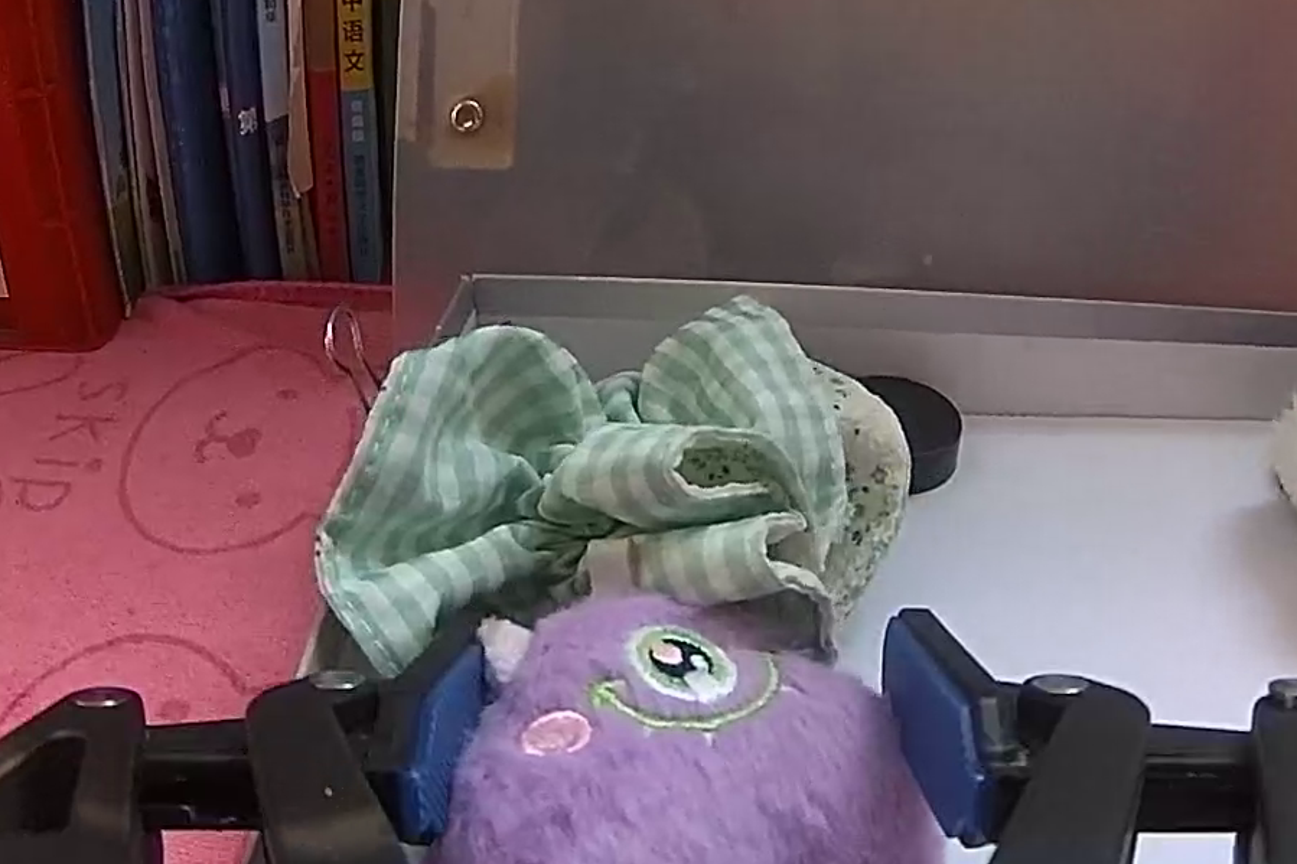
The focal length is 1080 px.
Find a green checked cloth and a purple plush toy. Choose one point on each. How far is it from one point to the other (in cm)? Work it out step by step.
Green checked cloth: pixel (497, 466), depth: about 17.2 cm
Purple plush toy: pixel (657, 772), depth: about 11.3 cm
Offset across the image: about 4.0 cm
Depth offset = 17.2 - 11.3 = 5.9 cm
Straight-line distance = sqrt(offset across the image^2 + depth offset^2) = sqrt(4.0^2 + 5.9^2) = 7.1 cm
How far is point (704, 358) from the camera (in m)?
0.206
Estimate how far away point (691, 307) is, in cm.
25.5
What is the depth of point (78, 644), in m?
0.186
